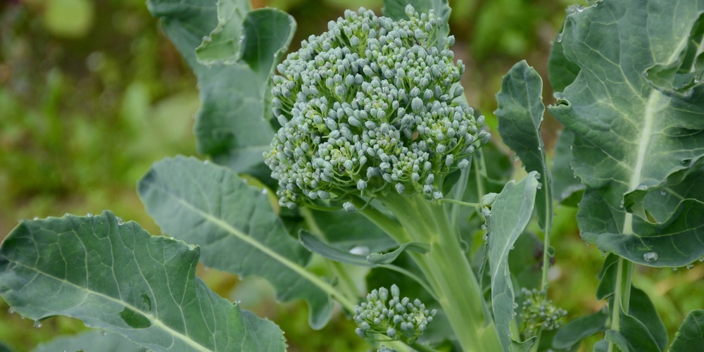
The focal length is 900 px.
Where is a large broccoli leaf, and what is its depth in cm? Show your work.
Position in the image: (232, 227)
Opposite edges: (152, 167), (331, 303)
Apparent span = sqrt((331 - 152)^2 + (303 - 167)^2) = 225 px
Actual span ≈ 10.1 cm
Depth = focal length * actual span / apparent span = 900 * 10.1 / 225 = 40.4 cm
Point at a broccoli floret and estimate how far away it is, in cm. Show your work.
Position in the image: (370, 111)
Opposite edges: (267, 164), (463, 67)
Apparent span = sqrt((463 - 267)^2 + (164 - 67)^2) = 219 px
Actual span ≈ 8.0 cm
Depth = focal length * actual span / apparent span = 900 * 8.0 / 219 = 32.9 cm
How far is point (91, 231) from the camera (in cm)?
33.5
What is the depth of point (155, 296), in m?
0.339
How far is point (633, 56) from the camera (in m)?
0.335
